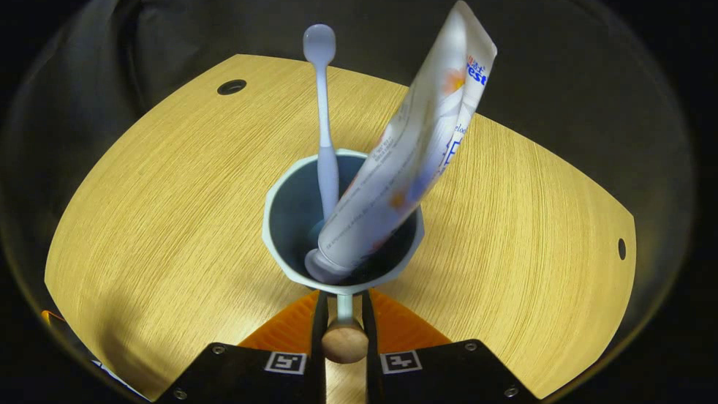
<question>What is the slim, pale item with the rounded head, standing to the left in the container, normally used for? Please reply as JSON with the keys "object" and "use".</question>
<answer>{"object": "toothbrush", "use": "cleaning teeth"}</answer>
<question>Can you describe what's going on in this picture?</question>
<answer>A gripper with black jaws and orange fingers is at a cup on a light wood-grain table. The cup holds a toothbrush and a tube of toothpaste, and the area around the table is dark.</answer>
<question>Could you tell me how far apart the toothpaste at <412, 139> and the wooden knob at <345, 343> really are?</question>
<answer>0.103 meters.</answer>
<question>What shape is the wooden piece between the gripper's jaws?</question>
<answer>It is rounded, like a small ball or knob.</answer>
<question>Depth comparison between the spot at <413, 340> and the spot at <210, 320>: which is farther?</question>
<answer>The spot at <210, 320>.</answer>
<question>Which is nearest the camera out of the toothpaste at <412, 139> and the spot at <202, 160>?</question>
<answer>The toothpaste at <412, 139>.</answer>
